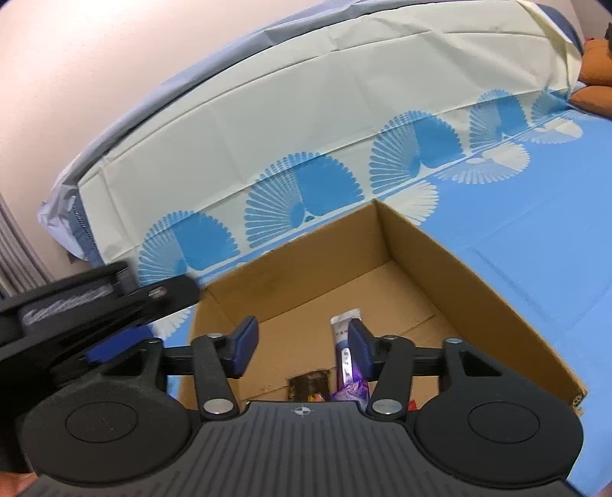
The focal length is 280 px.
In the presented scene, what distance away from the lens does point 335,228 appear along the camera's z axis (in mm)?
372

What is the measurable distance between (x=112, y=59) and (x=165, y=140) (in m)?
0.382

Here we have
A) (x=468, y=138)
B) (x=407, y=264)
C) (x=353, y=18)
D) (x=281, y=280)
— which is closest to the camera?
(x=407, y=264)

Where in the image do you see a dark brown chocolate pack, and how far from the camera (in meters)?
(310, 384), 0.277 meters

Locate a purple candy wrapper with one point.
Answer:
(352, 389)

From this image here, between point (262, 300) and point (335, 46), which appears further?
point (335, 46)

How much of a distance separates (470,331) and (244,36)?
72.5cm

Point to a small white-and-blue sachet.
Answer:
(342, 337)

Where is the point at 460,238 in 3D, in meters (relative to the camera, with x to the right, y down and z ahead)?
(0.251, -0.029, 0.409)

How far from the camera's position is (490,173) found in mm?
503

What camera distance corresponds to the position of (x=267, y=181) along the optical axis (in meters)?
0.592

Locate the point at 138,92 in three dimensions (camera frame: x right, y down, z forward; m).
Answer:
(-0.455, -0.449, 0.592)

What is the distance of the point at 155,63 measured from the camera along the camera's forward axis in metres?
0.566

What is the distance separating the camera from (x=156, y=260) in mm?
613

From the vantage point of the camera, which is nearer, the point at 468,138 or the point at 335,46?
the point at 335,46

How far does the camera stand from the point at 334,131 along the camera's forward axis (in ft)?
1.880

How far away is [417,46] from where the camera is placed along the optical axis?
514 mm

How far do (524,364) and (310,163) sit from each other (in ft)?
1.773

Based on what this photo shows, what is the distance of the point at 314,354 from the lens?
335 millimetres

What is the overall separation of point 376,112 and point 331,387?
21.90 inches
